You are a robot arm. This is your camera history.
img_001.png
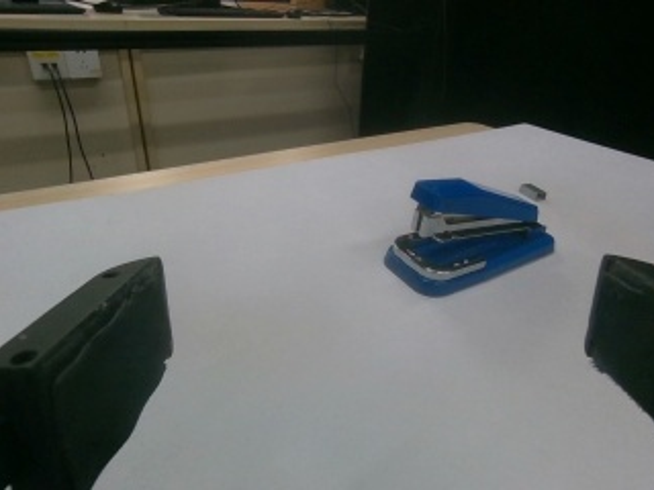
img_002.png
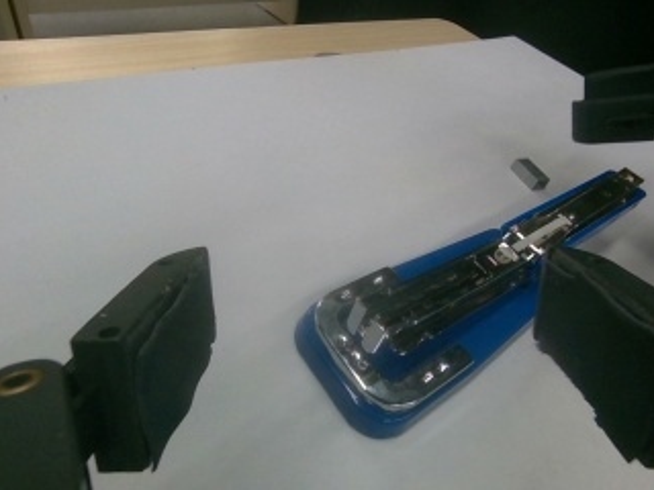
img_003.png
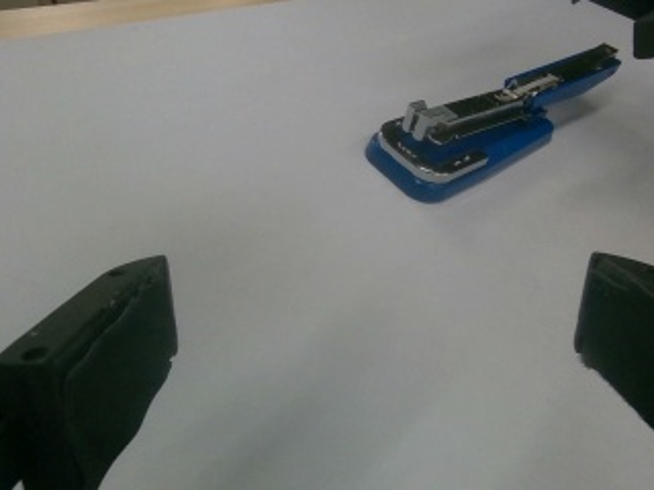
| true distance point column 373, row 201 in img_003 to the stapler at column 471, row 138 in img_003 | 7.5 cm. |
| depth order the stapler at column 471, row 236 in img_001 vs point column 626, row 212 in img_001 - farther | Point column 626, row 212 in img_001. |
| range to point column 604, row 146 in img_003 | 30.8 cm. |
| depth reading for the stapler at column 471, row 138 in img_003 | 25.9 cm. |
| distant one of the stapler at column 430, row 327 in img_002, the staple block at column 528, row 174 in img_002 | The staple block. |
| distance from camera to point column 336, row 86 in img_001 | 183.9 cm. |
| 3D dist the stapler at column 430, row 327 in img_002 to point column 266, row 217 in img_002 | 10.0 cm. |
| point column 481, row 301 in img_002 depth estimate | 18.0 cm. |
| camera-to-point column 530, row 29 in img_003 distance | 44.0 cm. |
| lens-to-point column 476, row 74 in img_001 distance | 114.7 cm. |
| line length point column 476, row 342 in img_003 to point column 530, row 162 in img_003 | 15.0 cm. |
